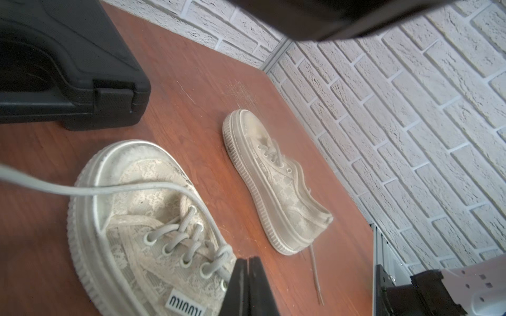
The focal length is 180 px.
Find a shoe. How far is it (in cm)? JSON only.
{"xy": [294, 217], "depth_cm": 24.0}
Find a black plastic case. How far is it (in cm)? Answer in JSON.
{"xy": [72, 77], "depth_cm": 13.8}
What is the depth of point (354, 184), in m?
0.66
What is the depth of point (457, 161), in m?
0.51
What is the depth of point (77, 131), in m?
0.17
